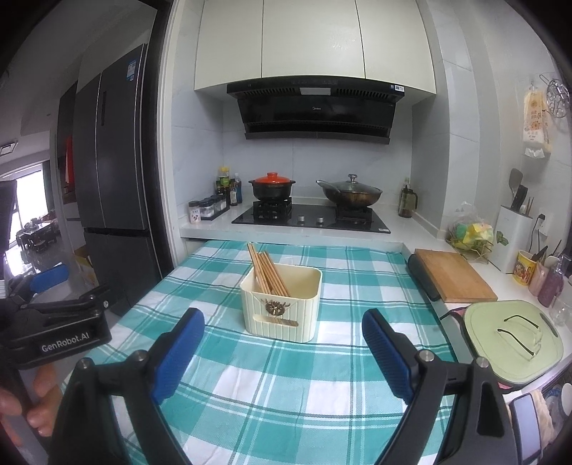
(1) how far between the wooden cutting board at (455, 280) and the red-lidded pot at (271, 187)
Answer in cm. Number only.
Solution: 91.1
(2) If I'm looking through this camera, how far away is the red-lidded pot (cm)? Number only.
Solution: 108.4
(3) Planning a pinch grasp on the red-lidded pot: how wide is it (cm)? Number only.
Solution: 20.2
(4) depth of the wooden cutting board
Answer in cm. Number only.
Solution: 49.7
